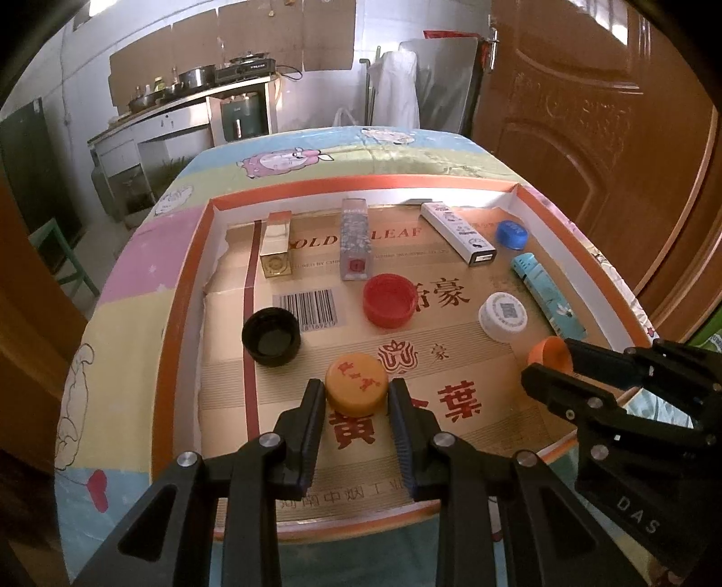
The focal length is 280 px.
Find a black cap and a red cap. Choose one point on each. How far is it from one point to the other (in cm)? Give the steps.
Black cap: pixel (270, 336), depth ~ 14.0 cm
Red cap: pixel (389, 299), depth ~ 15.0 cm
Gap in the image plane ~ 6.6 cm
Depth gap = 15.0 - 14.0 = 1.0 cm
Total distance = sqrt(gap in the image plane**2 + depth gap**2) = sqrt(6.6**2 + 1.0**2) = 6.7 cm
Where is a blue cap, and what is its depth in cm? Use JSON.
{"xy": [511, 235], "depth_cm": 20.1}
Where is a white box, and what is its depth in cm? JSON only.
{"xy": [457, 233], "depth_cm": 19.0}
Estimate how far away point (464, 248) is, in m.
0.183
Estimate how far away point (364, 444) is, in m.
0.116
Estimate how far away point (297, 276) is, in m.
0.173
